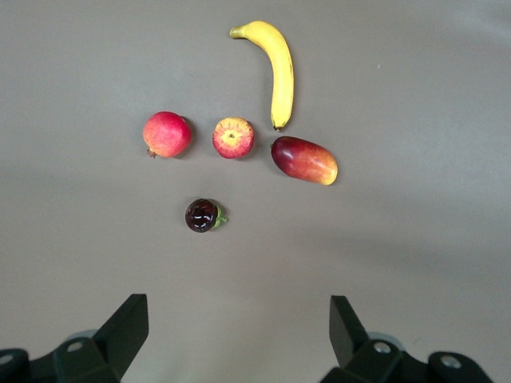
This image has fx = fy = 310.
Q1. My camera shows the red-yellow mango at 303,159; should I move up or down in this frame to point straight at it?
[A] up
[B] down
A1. A

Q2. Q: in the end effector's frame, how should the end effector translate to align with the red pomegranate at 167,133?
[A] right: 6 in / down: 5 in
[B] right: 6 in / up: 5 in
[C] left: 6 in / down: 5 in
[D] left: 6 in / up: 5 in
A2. D

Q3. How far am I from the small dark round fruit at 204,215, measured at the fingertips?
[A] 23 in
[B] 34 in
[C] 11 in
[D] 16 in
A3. D

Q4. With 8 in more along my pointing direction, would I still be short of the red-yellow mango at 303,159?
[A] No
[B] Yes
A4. B

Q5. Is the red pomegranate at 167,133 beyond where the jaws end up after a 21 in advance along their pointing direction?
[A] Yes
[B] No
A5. B

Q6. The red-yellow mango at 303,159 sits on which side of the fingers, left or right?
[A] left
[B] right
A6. B

